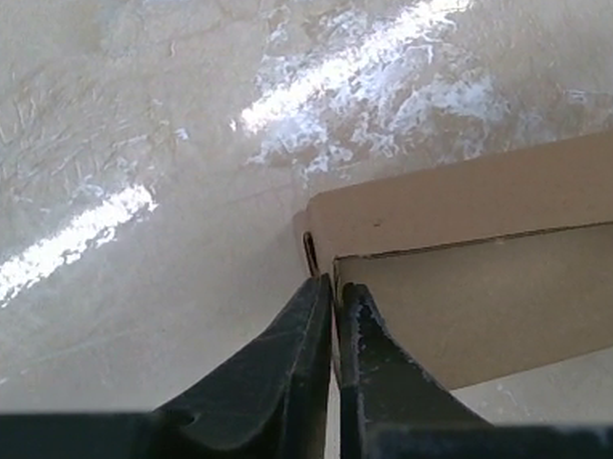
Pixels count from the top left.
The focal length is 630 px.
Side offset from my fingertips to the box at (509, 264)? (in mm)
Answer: right: 47 mm
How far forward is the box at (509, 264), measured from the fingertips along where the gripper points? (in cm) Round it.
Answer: about 2 cm
